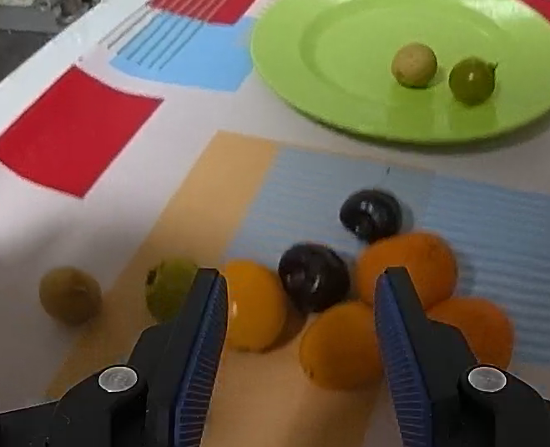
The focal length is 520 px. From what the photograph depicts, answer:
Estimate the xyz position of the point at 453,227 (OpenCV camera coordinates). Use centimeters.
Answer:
(8.5, 0.4, 23.7)

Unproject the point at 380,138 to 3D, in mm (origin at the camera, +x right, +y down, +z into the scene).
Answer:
(59, -47, 283)

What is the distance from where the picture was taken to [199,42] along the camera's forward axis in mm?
371

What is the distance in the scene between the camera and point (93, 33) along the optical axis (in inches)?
15.96

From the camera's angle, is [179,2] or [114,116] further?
[179,2]

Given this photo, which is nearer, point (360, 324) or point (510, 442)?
point (510, 442)

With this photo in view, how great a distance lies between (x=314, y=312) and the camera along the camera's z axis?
21.4cm

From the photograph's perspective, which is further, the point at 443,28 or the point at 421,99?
the point at 443,28

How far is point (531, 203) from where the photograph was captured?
9.48 inches

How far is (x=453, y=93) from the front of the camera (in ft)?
0.93

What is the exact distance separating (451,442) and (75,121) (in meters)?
0.30

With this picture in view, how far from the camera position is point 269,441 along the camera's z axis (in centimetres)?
18.1

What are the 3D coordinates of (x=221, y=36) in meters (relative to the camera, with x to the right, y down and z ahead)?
(-0.042, -0.142, 0.375)

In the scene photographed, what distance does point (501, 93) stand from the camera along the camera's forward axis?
0.28 m

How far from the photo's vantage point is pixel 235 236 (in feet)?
0.81

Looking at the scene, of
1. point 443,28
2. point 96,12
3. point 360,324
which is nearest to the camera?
point 360,324

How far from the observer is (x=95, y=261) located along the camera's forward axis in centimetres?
24.2

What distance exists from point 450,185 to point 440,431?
0.20m

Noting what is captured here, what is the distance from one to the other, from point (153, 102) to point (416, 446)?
0.953 ft

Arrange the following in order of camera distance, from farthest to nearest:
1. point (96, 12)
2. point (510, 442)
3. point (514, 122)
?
point (96, 12) → point (514, 122) → point (510, 442)

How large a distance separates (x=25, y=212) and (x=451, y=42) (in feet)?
0.99

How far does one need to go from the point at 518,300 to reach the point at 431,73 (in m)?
0.15

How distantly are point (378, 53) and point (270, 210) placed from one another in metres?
0.15
